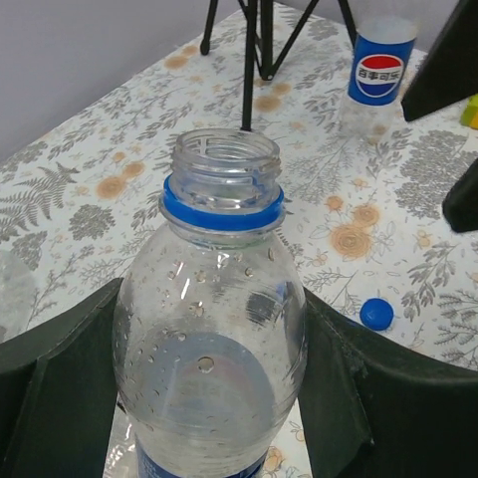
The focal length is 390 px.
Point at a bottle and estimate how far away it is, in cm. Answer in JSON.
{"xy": [210, 344], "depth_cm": 9.3}
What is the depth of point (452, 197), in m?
0.12
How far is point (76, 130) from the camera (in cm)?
60.8
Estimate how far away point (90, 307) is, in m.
0.11
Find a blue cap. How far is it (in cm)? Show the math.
Position in the image: (375, 314)
Endpoints: (362, 307), (391, 321)
Size in pixels = sqrt((391 - 362)**2 + (321 - 307)**2) = 32 px
Actual size ~ 2.9 cm
Distance from the camera = focal length * actual size / size in pixels = 390 * 2.9 / 32 = 35.3 cm
